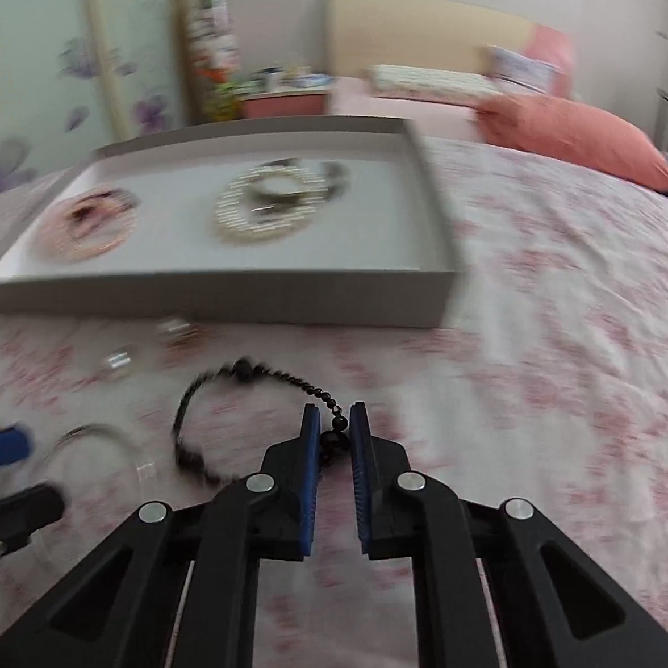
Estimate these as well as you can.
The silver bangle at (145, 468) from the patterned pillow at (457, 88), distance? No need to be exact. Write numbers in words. One hundred eighty-three centimetres.
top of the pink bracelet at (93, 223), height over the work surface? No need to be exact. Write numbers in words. Two centimetres.
